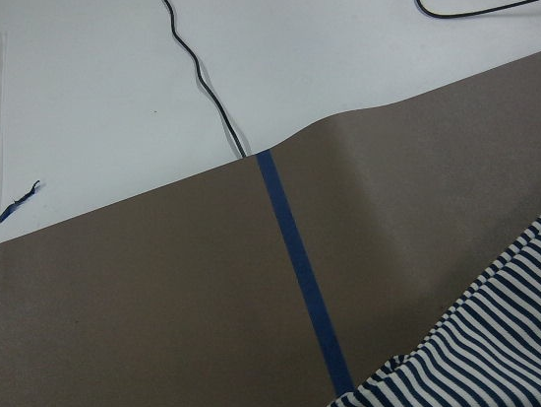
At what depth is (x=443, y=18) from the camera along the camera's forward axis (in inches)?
18.72

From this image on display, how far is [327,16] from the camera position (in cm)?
50.8

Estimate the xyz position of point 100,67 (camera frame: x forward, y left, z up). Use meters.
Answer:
(0.538, 0.201, 0.161)

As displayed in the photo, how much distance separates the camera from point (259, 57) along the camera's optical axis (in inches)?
19.61

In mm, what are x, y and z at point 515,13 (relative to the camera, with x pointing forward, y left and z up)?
(461, -245, 190)

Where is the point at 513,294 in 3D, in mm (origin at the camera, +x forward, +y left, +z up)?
(229, -121, -45)

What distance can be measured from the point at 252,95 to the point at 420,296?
296 mm

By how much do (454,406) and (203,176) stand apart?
20.0 centimetres

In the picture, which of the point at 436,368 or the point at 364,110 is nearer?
the point at 436,368

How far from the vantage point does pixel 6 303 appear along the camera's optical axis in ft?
0.98

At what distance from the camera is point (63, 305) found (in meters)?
0.29

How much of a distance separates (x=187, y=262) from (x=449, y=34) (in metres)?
0.36

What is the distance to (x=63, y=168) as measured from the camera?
18.79 inches

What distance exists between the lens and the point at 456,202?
271 mm

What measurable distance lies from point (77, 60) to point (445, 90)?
43.8cm

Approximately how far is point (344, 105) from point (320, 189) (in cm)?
18.4

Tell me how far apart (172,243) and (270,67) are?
0.875ft

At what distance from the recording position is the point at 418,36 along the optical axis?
470 millimetres

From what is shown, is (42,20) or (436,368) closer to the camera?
(436,368)

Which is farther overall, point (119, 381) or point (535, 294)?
point (119, 381)

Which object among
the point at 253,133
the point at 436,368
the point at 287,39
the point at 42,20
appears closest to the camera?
the point at 436,368

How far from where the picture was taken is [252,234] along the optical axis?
28.7 cm

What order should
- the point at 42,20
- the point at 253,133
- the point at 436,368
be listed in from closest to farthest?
the point at 436,368, the point at 253,133, the point at 42,20
